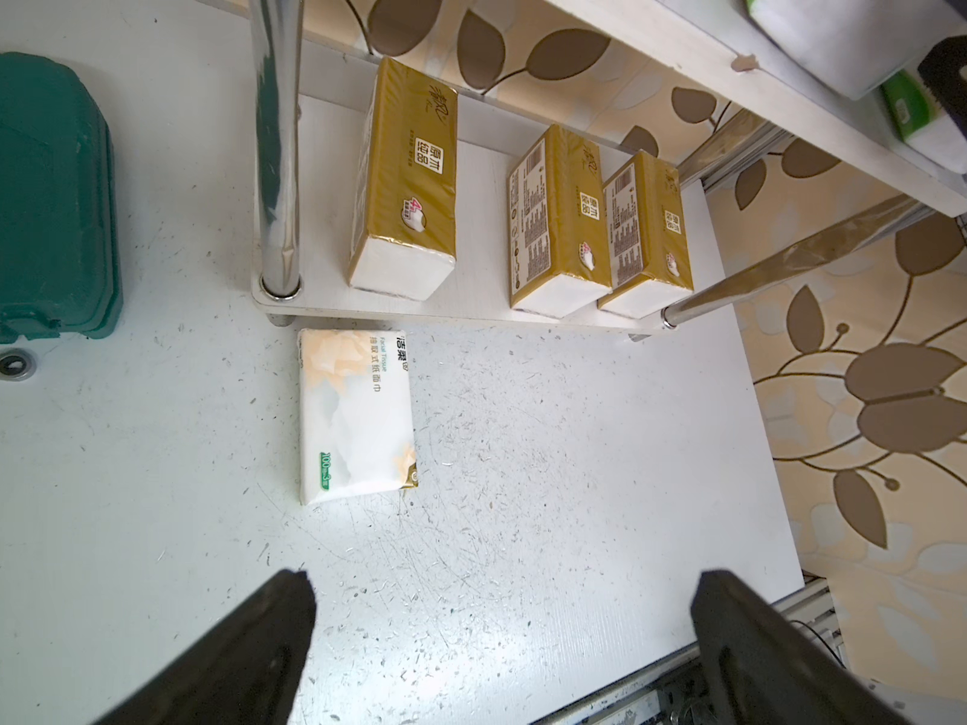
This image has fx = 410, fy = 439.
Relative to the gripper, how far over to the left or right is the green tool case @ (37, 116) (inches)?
left: 12.8 inches
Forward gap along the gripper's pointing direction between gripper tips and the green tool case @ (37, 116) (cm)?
26.1 centimeters
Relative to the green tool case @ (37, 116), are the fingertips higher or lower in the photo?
lower
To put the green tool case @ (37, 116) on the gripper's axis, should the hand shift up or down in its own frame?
up
